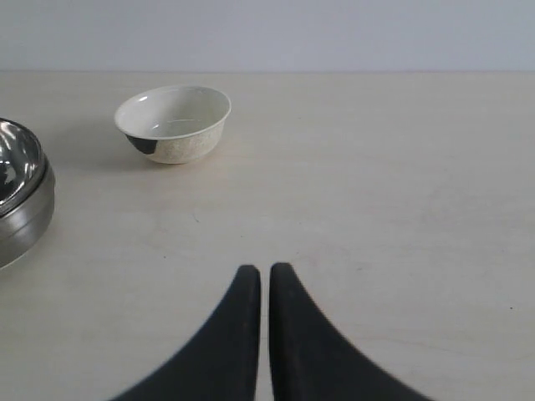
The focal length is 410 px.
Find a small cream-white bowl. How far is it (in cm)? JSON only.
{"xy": [173, 124], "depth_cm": 50.2}
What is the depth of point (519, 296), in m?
0.306
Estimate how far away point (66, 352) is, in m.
0.287
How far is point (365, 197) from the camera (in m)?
0.404
